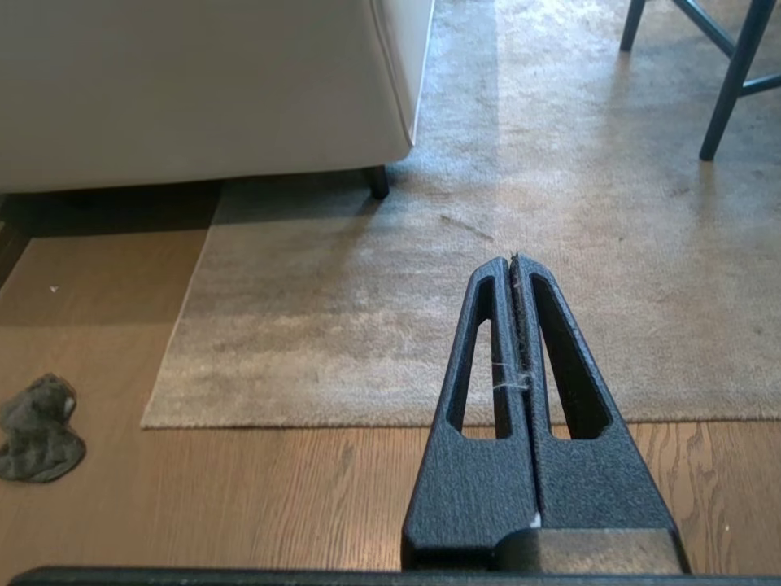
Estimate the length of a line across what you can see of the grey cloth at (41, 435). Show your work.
Real size: about 17.1 cm
Opposite edges: (33, 482), (52, 374)
Size in pixels = sqrt((52 - 33)^2 + (482 - 374)^2) = 110 px
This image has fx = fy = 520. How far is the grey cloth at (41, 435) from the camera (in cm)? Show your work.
Depth = focal length * real size / size in pixels = 520 * 17.1 / 110 = 80.8 cm
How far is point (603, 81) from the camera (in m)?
1.119
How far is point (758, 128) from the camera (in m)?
1.003
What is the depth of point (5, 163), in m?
0.864
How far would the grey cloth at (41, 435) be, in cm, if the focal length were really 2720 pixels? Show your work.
Depth = focal length * real size / size in pixels = 2720 * 17.1 / 110 = 422.8 cm
